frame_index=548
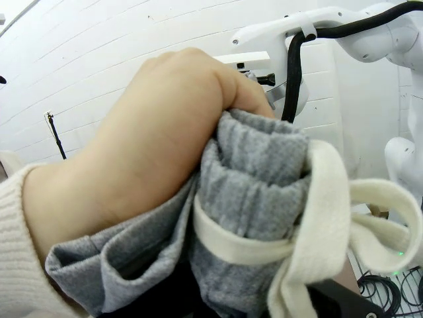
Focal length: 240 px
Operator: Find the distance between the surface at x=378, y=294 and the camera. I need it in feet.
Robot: Depth: 1.7 feet.
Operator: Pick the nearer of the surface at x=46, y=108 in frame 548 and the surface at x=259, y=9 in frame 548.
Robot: The surface at x=259, y=9 in frame 548 is in front.
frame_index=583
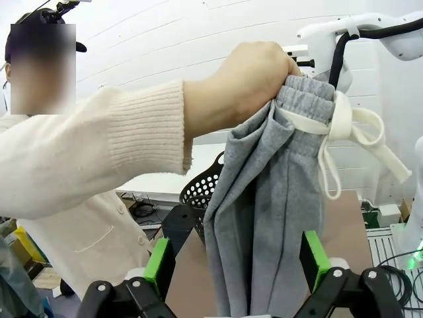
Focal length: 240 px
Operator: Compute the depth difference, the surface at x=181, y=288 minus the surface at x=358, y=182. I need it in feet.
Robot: Around -3.5 feet, I think.
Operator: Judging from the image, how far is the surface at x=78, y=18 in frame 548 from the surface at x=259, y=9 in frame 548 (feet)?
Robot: Just about 4.5 feet.
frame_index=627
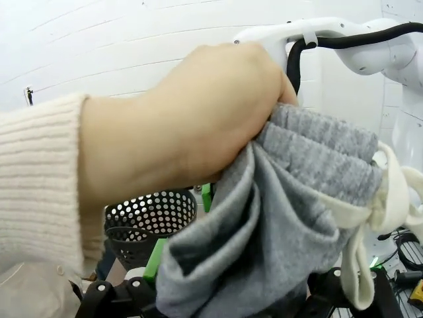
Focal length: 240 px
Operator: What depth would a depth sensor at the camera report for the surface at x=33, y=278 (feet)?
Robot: Approximately 1.2 feet.
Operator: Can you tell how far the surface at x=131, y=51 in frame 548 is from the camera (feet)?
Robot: Its depth is about 5.0 feet.
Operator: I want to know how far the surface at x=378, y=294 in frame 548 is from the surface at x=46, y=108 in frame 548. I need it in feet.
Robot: Approximately 8.3 feet.
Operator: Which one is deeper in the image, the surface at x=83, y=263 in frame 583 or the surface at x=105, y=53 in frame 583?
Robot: The surface at x=105, y=53 in frame 583 is the farther one.
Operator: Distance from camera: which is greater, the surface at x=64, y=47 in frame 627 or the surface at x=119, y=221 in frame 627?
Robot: the surface at x=64, y=47 in frame 627
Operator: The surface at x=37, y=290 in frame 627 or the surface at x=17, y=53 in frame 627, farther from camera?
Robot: the surface at x=17, y=53 in frame 627
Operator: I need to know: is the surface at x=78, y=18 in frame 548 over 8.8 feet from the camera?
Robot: Nope
